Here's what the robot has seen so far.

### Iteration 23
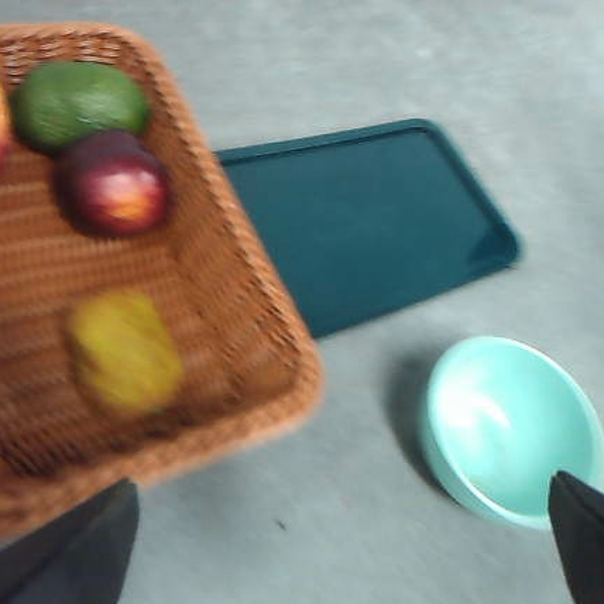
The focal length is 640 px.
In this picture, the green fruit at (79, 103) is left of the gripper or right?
Left.
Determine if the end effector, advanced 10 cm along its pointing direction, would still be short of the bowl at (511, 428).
Yep.

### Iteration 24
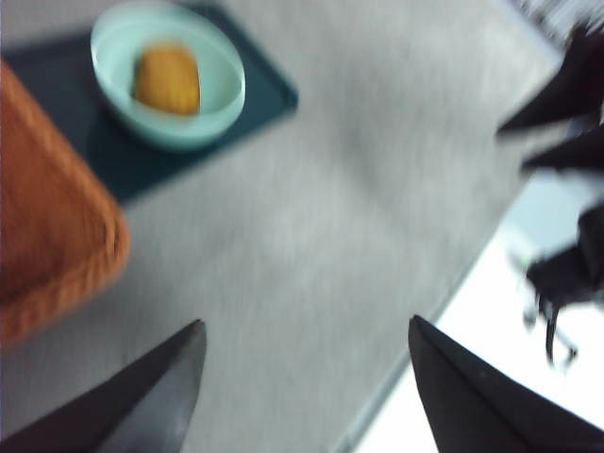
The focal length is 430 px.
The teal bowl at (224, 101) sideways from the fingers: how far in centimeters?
Left 8 cm.
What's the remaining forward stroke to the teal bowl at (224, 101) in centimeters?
30 cm.
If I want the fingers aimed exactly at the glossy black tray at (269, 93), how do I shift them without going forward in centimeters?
Left 4 cm and up 4 cm.

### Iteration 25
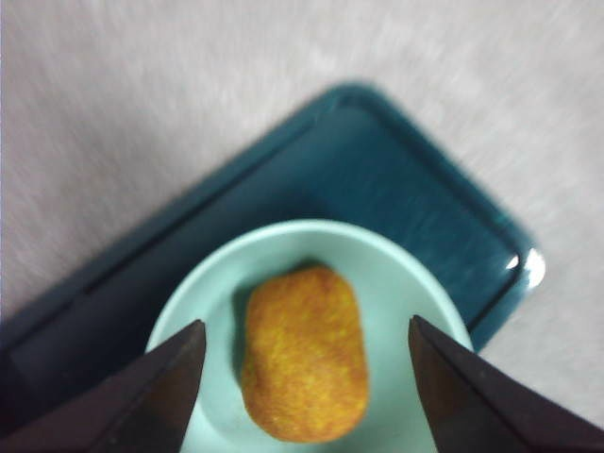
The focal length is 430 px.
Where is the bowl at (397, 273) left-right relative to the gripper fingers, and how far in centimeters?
Right 4 cm.
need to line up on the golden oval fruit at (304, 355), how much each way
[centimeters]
Left 0 cm and down 3 cm.
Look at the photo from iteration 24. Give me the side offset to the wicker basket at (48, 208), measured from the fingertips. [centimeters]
Left 18 cm.
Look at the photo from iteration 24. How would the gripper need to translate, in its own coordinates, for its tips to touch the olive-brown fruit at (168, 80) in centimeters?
Left 12 cm, up 6 cm and forward 27 cm.
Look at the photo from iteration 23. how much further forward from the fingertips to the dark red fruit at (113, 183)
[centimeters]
27 cm.
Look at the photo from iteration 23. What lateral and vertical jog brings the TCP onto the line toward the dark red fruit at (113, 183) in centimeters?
Left 13 cm and up 3 cm.
